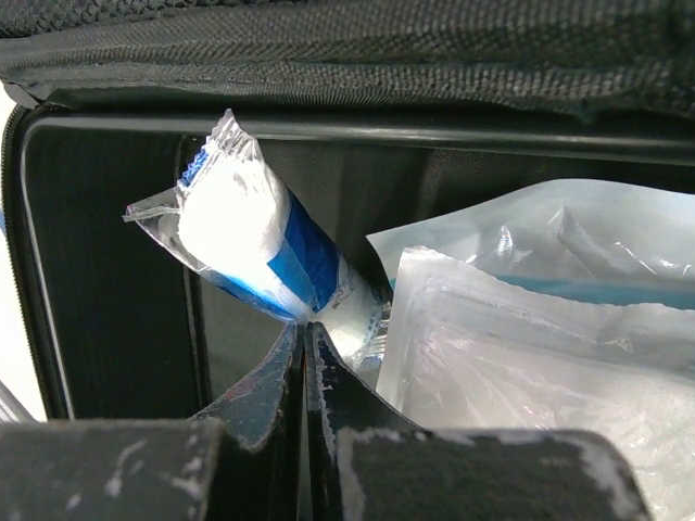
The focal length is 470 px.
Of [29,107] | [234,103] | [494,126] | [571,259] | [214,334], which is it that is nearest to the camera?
[494,126]

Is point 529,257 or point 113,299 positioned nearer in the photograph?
point 529,257

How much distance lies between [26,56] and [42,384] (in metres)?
0.15

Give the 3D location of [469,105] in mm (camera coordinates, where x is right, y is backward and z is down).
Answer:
(17, -68, -22)

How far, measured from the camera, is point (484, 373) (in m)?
0.12

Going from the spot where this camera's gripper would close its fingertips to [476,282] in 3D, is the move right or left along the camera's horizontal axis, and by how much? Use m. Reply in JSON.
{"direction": "right", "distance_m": 0.047}

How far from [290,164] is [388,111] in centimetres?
11.4

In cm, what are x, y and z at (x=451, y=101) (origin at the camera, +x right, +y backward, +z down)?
(1.4, -6.7, -2.2)

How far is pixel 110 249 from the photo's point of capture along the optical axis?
208 mm

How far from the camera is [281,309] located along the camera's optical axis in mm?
131

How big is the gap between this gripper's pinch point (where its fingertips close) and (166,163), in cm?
12.4

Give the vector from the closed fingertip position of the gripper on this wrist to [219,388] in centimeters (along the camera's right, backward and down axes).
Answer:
(-6.0, -11.5, 5.1)

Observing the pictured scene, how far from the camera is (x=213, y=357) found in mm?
259

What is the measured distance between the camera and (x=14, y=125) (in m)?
0.15

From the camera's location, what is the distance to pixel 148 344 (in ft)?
0.78

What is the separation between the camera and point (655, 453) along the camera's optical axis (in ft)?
0.35

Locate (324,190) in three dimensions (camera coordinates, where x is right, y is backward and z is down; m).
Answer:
(-0.009, -0.184, -0.027)

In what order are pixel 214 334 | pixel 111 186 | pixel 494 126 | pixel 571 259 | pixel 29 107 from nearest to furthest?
pixel 494 126 < pixel 571 259 < pixel 29 107 < pixel 111 186 < pixel 214 334

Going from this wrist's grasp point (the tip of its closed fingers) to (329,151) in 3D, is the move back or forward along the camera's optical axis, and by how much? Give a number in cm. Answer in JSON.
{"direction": "forward", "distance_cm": 2.9}

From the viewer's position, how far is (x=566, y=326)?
119 millimetres

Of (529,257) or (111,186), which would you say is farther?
(111,186)

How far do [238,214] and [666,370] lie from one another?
0.338 ft

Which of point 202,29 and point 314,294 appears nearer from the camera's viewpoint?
point 202,29

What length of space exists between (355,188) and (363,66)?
0.366 ft

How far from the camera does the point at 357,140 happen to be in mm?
88

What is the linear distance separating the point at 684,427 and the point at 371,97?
0.10 m
